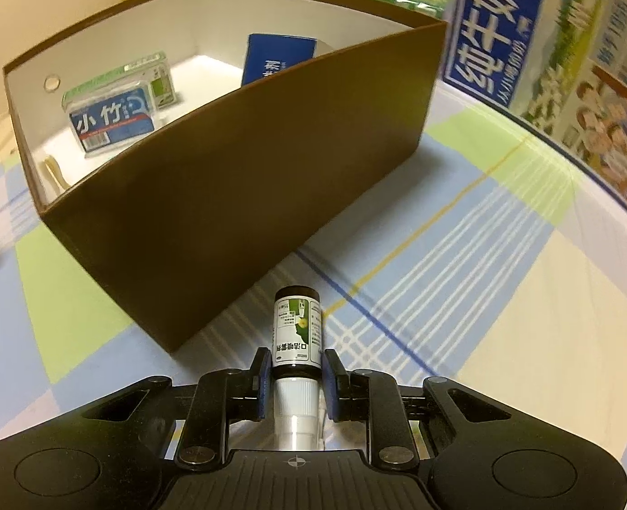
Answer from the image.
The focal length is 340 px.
The depth gap between the spot at 255,264 and the farther spot at 546,119 is 0.106 meters.
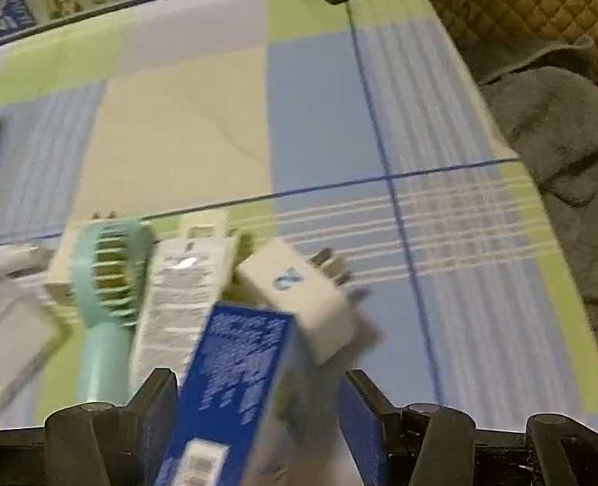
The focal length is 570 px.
The depth gap between the spot at 204,282 and the farther spot at 329,122 is 0.114 meters.
